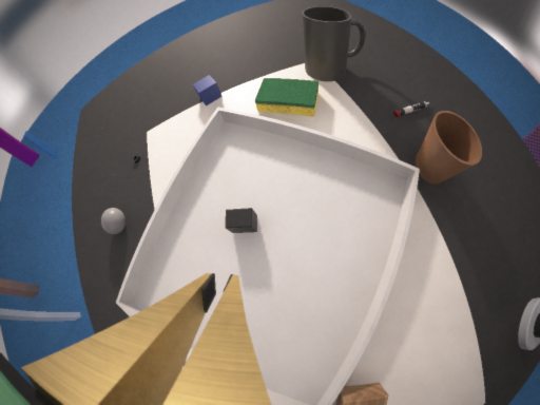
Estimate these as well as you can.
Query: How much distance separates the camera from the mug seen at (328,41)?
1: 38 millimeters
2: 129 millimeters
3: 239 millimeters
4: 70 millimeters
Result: 3
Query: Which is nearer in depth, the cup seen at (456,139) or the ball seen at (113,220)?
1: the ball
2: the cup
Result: 2
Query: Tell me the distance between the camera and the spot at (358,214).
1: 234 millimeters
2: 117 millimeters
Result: 1
